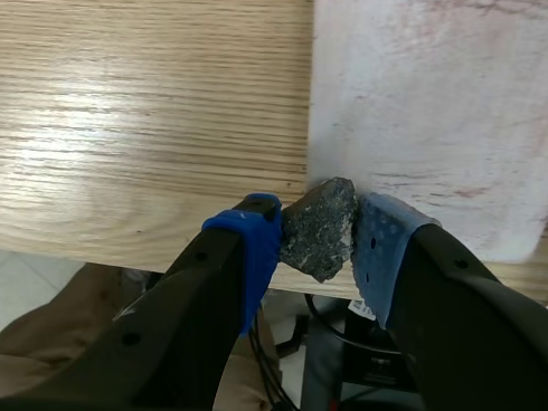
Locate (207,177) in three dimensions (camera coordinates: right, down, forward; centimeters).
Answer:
(-2.1, -0.9, 13.9)

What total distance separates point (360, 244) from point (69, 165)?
0.099 metres

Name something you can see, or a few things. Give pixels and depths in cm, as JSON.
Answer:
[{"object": "rough grey mineral", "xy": [317, 233], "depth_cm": 14.2}, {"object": "white streak plate", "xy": [443, 87], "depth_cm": 10.3}]

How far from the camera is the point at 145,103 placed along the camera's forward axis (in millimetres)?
129

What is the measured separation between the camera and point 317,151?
4.57 inches

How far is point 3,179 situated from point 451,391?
0.155 metres

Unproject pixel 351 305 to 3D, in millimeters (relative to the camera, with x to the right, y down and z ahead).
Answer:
(67, 86, 380)

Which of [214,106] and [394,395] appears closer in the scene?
[214,106]

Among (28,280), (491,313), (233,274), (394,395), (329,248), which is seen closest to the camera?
(491,313)

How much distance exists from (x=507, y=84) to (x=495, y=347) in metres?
0.058

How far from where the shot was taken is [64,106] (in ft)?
0.438

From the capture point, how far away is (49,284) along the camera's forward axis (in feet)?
3.202

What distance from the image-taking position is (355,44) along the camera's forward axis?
0.100 m

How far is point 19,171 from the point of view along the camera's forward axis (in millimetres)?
150

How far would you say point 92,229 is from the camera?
0.522ft

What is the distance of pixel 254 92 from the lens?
0.399 ft

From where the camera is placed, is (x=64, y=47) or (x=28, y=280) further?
(x=28, y=280)

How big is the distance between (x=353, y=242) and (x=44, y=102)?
0.108 m
